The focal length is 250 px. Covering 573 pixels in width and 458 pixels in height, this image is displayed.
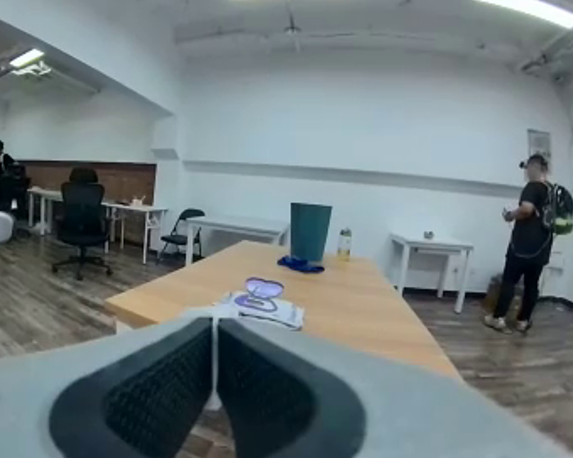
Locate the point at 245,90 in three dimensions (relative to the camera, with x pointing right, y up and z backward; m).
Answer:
(-0.483, 1.862, -3.091)

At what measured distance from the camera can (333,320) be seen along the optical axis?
0.68 m

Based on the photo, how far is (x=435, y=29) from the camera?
2.43 m

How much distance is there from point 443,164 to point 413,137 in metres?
0.50

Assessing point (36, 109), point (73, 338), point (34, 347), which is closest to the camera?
point (34, 347)

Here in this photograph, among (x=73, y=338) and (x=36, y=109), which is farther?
(x=36, y=109)

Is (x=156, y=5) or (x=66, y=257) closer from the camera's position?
(x=156, y=5)

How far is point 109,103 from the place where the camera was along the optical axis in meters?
3.25

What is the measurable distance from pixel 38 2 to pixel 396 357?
2.74 meters

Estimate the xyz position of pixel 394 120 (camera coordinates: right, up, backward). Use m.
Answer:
(1.386, 1.282, -2.995)

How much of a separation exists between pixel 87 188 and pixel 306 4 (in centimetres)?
331.6

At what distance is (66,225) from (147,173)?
62.27 inches

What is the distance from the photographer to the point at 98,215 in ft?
7.69

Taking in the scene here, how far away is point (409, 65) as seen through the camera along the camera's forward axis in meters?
2.87

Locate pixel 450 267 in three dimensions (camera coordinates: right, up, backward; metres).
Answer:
(2.070, -0.519, -3.134)

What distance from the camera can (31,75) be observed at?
2.31 m

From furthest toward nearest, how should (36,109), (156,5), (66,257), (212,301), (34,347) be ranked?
(36,109) → (66,257) → (156,5) → (34,347) → (212,301)

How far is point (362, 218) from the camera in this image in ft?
10.68

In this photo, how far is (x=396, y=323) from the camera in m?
0.69

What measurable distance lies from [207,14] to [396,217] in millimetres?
3435

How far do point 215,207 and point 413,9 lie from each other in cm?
353.1

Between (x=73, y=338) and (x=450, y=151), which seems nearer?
(x=73, y=338)

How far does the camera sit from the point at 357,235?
328.7 cm
